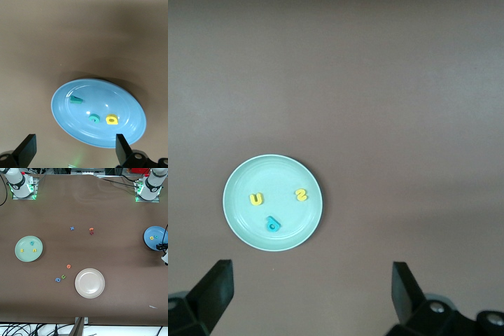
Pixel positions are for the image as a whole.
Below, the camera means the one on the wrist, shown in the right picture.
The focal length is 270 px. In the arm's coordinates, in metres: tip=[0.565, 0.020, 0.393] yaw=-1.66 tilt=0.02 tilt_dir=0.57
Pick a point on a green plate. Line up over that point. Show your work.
Green plate: pixel (236, 185)
Spot straight below the gripper: (328, 179)
Gap right in the picture ≈ -0.185 m
Gap up in the picture ≈ -0.010 m
Picture right, in the arm's axes = (cos(yaw), sin(yaw)) = (cos(-1.66), sin(-1.66)) = (-0.089, -0.996)
Picture up, in the arm's axes = (-sin(yaw), cos(yaw)) = (0.996, -0.089)
Move = gap right × picture right + gap up × picture up = -0.185 × (-0.089, -0.996) + (-0.010) × (0.996, -0.089) = (0.007, 0.185) m
Target = tip + move = (0.565, 0.020) + (0.007, 0.185) = (0.572, 0.205) m
Length of the move = √(0.007² + 0.185²) = 0.185 m
Lined up before moving (within 0.02 m)? 0.185 ≥ 0.02, so no
